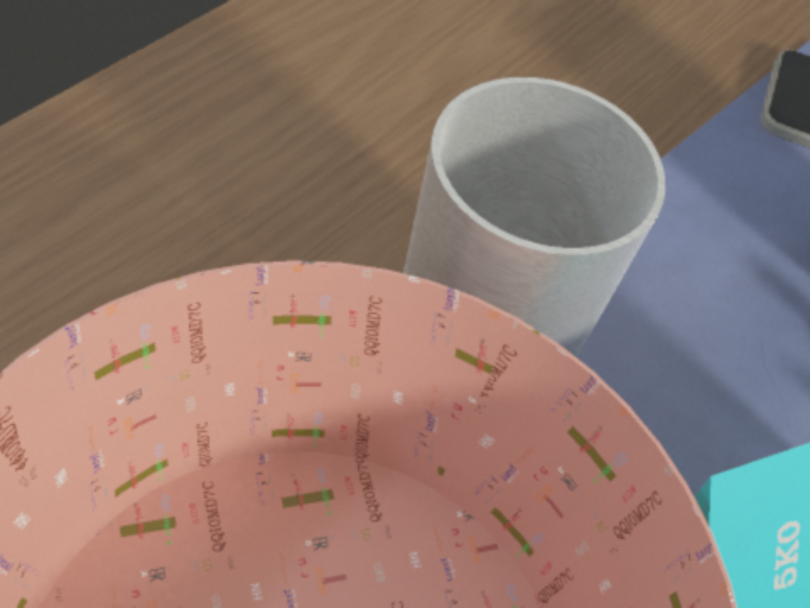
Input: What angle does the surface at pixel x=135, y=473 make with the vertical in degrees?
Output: 12
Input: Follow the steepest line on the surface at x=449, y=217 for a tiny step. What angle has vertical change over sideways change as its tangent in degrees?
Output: 89
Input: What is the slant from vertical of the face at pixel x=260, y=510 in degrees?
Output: 90
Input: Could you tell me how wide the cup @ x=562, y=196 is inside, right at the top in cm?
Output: 7
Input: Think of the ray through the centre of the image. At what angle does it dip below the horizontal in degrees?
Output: 54
